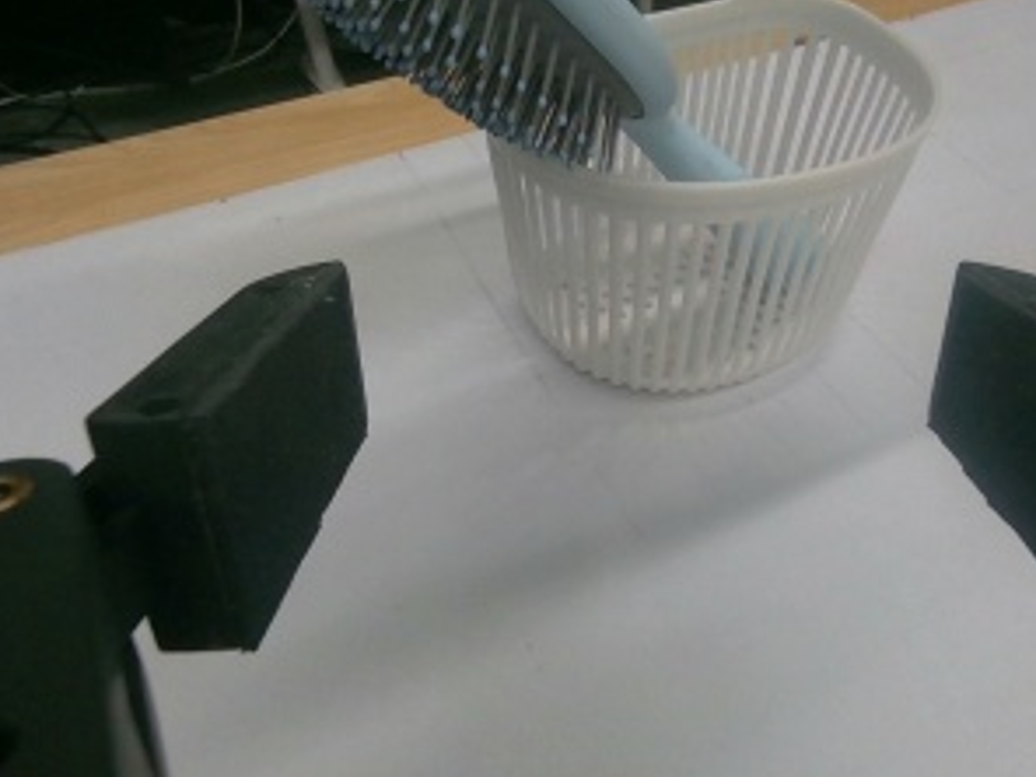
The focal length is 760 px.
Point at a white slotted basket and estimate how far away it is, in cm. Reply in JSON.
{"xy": [680, 278], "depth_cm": 22.0}
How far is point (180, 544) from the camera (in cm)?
6.9
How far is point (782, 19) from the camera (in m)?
0.269
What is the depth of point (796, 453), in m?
0.254
